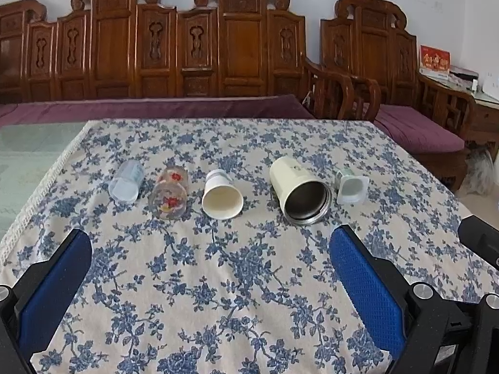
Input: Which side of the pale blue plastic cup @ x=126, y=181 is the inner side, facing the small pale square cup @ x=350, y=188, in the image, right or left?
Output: right
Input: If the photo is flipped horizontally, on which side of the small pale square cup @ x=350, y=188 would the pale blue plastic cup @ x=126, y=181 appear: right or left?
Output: right
